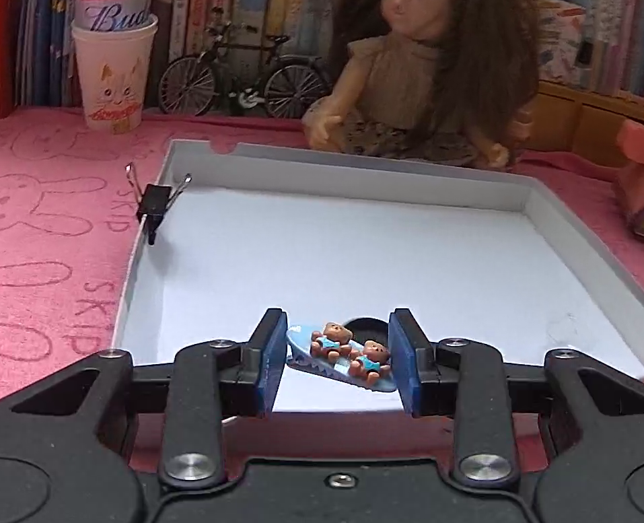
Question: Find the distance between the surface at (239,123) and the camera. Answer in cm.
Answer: 46.0 centimetres

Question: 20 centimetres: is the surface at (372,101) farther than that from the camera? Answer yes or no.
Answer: Yes

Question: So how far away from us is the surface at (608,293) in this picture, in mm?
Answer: 306 millimetres

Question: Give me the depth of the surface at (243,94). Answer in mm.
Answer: 475 millimetres

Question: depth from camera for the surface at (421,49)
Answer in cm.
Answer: 39.3 centimetres

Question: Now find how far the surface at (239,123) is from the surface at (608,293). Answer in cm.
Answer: 35.2 centimetres

